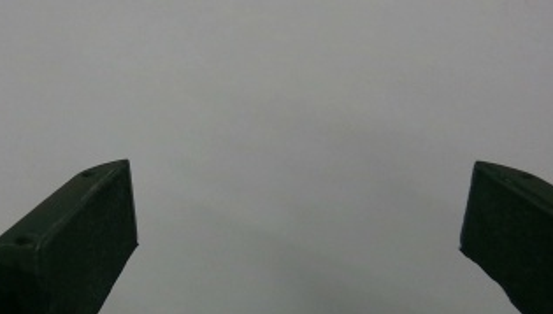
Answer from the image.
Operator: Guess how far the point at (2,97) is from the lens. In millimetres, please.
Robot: 183
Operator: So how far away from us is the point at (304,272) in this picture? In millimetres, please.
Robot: 140
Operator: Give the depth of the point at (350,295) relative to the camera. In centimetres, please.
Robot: 13.7
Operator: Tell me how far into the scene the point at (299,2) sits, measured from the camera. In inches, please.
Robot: 9.7
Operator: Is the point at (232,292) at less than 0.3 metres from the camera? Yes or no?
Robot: yes
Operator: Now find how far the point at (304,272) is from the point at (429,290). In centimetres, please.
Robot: 4.5
